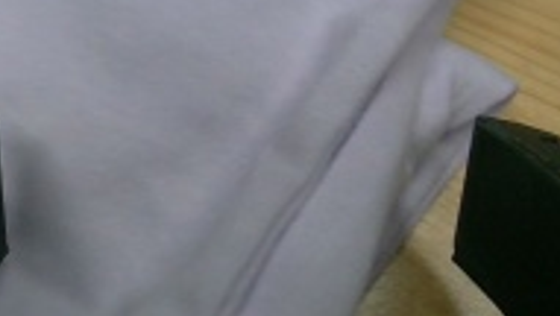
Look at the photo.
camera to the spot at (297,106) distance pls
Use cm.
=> 10
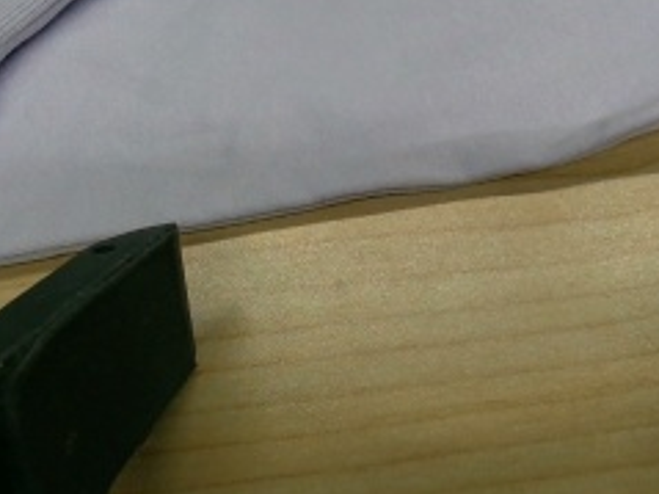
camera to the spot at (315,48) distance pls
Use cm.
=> 12
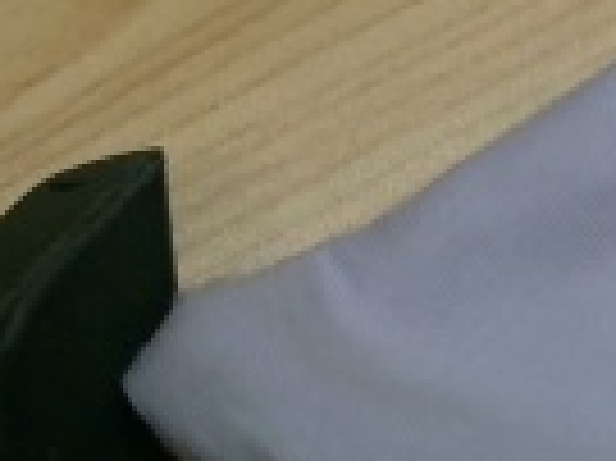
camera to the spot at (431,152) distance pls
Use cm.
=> 11
